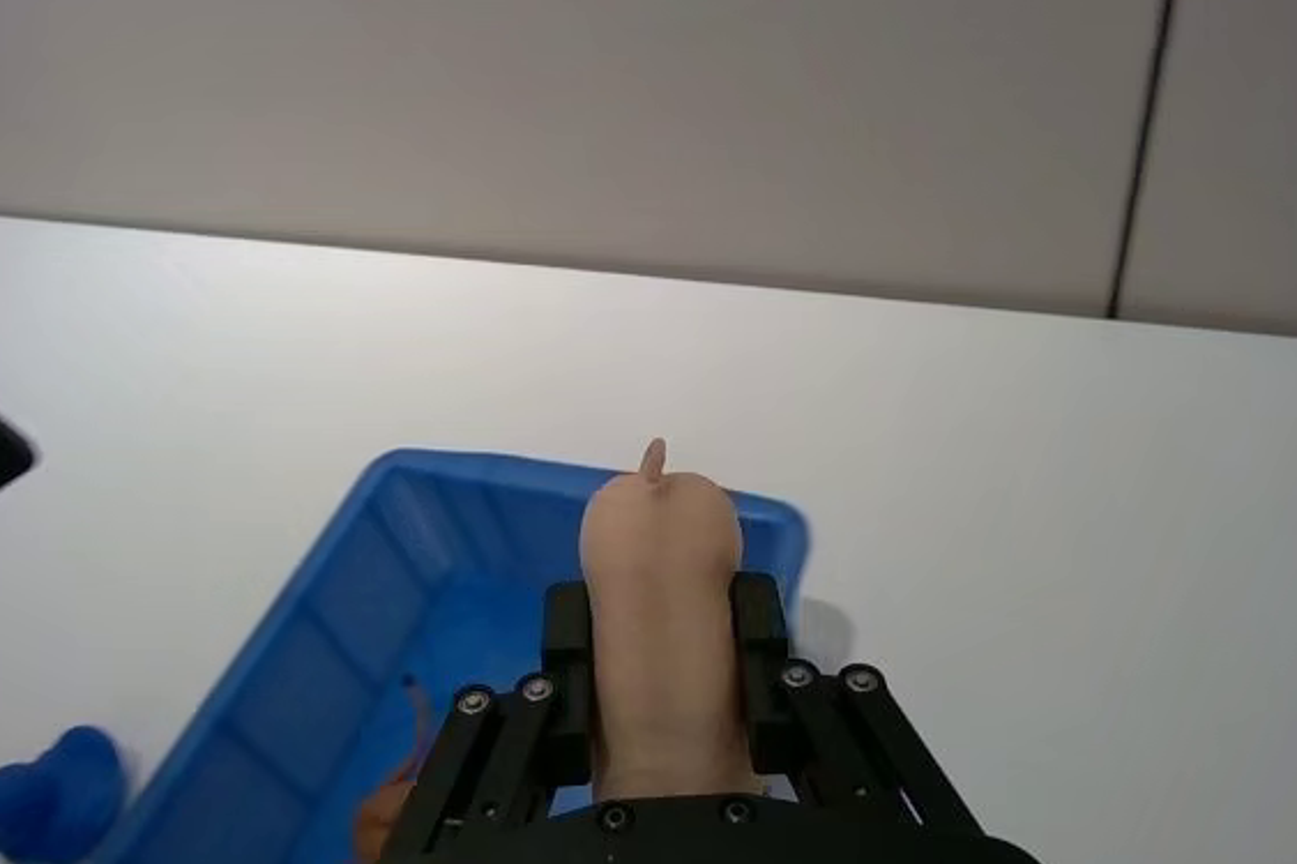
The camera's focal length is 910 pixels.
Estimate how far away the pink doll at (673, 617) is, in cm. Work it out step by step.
True span ≈ 2.4 cm
Endpoints: (592, 622), (730, 614)
Span in the image = √((730 - 592)² + (622 - 614)²) = 138 px
Distance = focal length × true span / span in the image = 910 × 2.4 / 138 = 15.8 cm
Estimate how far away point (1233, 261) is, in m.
0.397
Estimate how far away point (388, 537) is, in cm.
36.4
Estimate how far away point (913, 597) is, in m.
0.351
